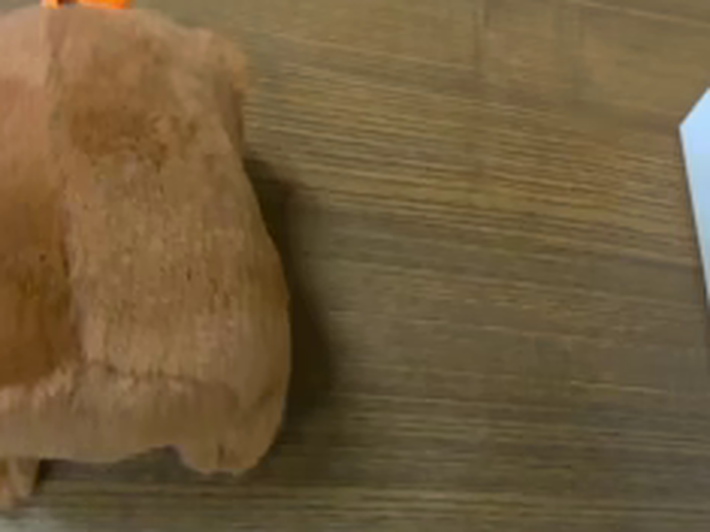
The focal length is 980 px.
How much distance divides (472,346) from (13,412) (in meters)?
0.127

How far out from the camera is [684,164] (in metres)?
0.323

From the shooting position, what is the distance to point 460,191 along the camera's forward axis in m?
0.301

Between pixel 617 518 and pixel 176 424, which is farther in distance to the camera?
pixel 617 518

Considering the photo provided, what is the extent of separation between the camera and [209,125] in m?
0.203

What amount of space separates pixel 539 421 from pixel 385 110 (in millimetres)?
109

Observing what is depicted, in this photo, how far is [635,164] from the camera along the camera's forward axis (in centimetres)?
31.9

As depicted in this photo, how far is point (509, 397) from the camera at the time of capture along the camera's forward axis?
27.2cm

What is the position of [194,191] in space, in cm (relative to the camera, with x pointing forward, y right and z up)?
(19.3, -2.9, 1.4)

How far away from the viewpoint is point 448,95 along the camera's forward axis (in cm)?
31.8

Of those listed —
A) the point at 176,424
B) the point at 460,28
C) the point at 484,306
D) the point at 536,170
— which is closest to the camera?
the point at 176,424

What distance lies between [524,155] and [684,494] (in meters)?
0.117

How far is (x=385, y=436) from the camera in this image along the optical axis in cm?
26.0

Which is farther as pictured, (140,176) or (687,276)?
(687,276)

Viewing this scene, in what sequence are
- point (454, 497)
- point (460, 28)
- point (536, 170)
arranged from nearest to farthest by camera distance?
point (454, 497) → point (536, 170) → point (460, 28)

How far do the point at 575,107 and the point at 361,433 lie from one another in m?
0.138

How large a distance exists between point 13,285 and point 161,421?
0.039 m

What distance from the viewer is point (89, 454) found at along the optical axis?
21.0 centimetres

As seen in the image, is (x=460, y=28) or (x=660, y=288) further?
(x=460, y=28)

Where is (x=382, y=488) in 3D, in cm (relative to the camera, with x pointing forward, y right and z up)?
(25.4, 0.8, -5.7)

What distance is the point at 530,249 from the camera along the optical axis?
0.296m

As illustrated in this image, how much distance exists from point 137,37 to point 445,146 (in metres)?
0.121

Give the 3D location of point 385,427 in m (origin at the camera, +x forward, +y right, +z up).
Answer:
(0.262, 0.009, -0.043)
